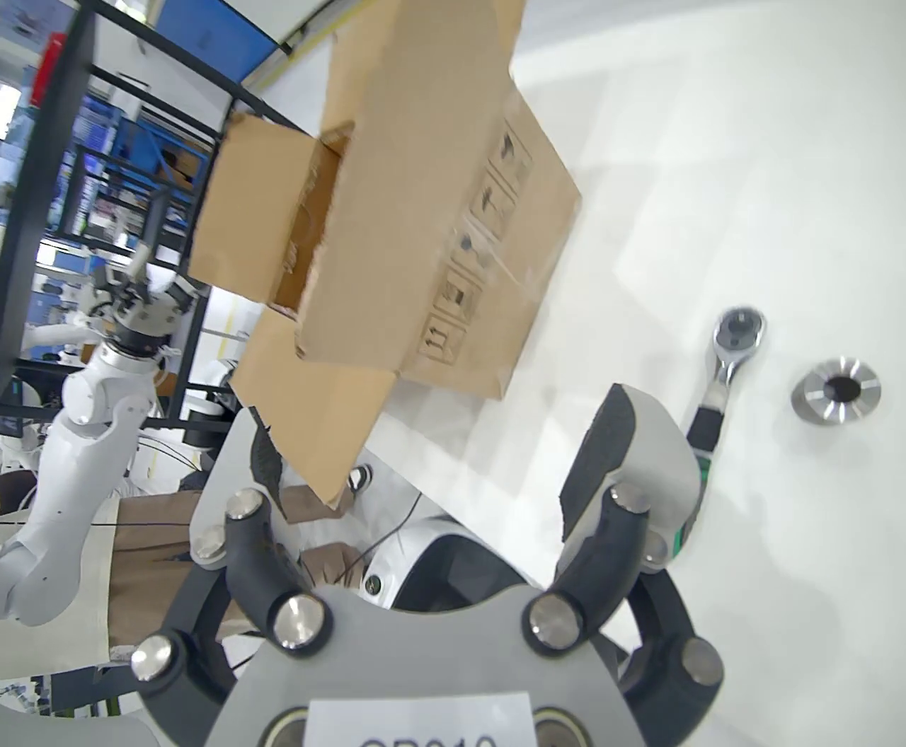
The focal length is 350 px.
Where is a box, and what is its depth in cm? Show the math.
Location: (454, 203)
Endpoints: (319, 496), (507, 70)
Apparent size = √((507 - 319)² + (496 - 70)²) = 466 px
Actual size ≈ 34.8 cm
Depth = focal length × actual size / apparent size = 350 × 34.8 / 466 = 26.1 cm
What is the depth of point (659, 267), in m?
0.304
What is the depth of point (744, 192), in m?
0.269
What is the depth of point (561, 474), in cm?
32.8
